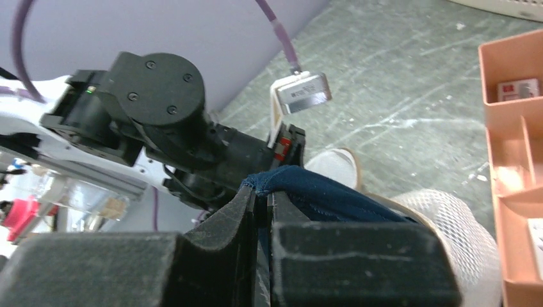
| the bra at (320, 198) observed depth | 5.3 in |
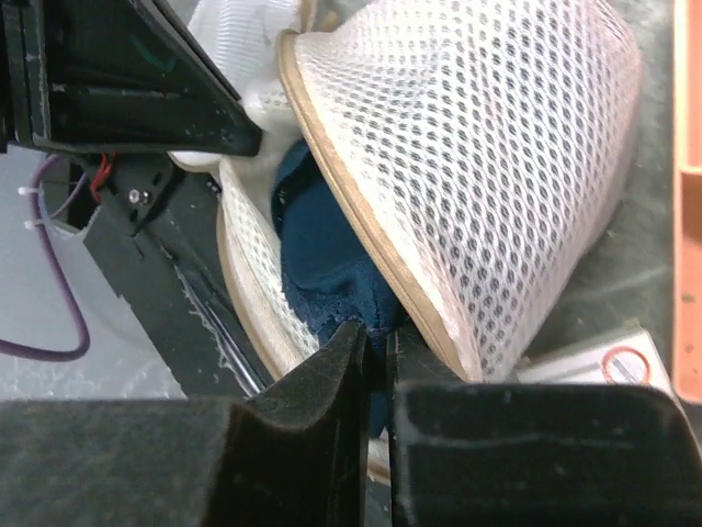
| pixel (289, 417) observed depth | 2.7 in |
